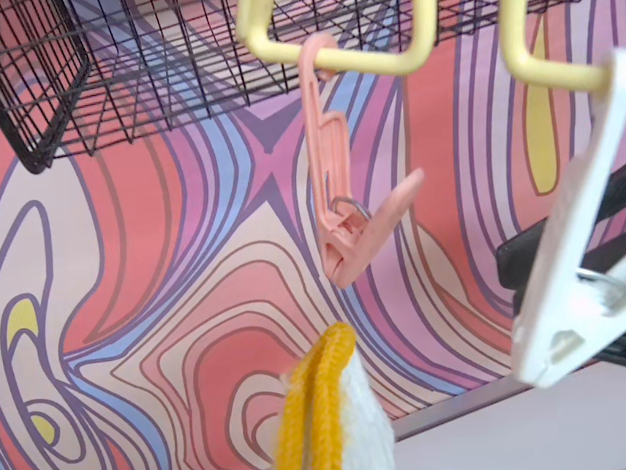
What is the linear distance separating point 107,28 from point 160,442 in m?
0.330

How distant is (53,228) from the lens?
34.8 cm

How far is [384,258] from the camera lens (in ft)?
1.411

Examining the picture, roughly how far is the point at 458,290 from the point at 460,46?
0.201 meters

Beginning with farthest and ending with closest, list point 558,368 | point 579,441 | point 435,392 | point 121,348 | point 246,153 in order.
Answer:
point 435,392 → point 579,441 → point 121,348 → point 246,153 → point 558,368

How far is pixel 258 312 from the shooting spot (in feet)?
1.377

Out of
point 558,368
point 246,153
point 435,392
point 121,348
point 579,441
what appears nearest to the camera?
point 558,368

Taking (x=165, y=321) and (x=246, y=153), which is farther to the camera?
(x=165, y=321)

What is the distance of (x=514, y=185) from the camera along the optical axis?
432 mm

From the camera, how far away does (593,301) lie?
4.49 inches

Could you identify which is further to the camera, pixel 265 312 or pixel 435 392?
pixel 435 392

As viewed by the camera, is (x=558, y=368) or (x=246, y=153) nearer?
(x=558, y=368)

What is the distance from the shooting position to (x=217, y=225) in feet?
1.244

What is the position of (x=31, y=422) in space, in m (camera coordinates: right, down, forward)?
(-0.241, 0.150, 0.400)

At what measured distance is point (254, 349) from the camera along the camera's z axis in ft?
1.423

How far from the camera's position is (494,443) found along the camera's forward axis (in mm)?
444

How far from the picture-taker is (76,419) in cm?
41.1

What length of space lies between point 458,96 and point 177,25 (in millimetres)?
208

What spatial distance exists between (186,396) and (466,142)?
31.6 cm

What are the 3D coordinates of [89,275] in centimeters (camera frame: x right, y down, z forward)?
(-17.0, 3.0, 36.8)

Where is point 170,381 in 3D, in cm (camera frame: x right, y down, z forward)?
(-12.7, 12.3, 42.3)

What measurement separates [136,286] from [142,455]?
0.563ft
